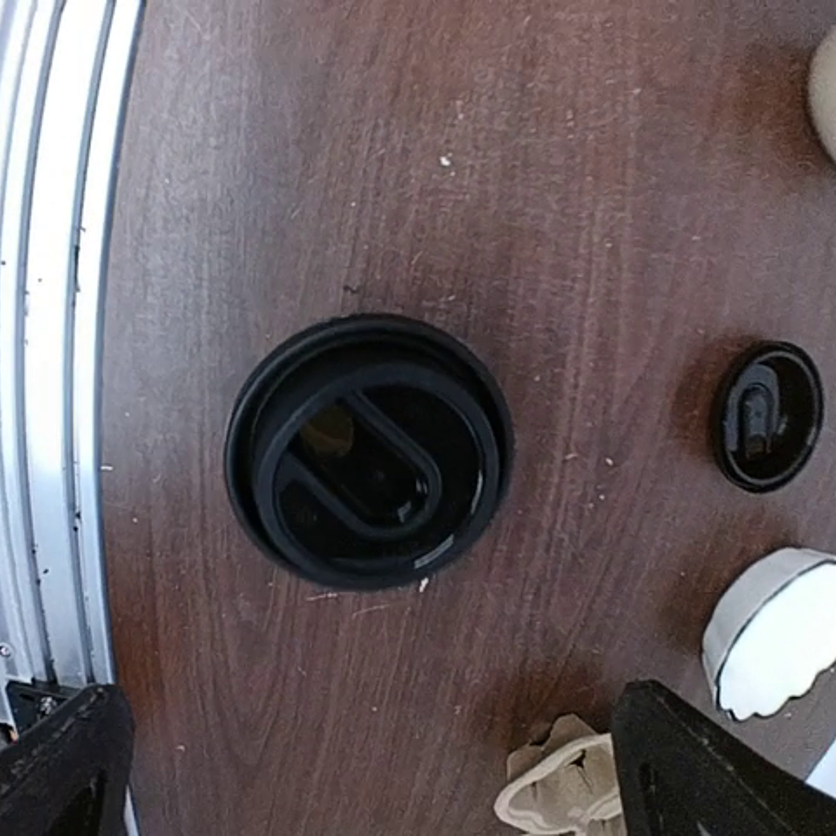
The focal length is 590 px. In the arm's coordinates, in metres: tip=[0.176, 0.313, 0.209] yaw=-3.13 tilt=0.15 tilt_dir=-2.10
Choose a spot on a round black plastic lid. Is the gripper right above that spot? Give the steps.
Round black plastic lid: at (368, 451)
Going straight down, the gripper lands at: (350, 528)
Error right in the picture ≈ 0.006 m
Error up in the picture ≈ 0.022 m
Picture right, in the arm's axes = (cos(yaw), sin(yaw)) = (cos(-3.13), sin(-3.13)) = (-1.000, -0.012)
Picture up, in the arm's axes = (-sin(yaw), cos(yaw)) = (0.012, -1.000)
Move = error right × picture right + error up × picture up = 0.006 × (-1.000, -0.012) + 0.022 × (0.012, -1.000) = (-0.006, -0.022) m
New position = tip + move = (0.176, 0.313) + (-0.006, -0.022) = (0.170, 0.291) m
Distance to move = √((-0.006)² + (-0.022)²) = 0.023 m
Lined up (within 0.02 m)? 0.023 ≥ 0.02, so no
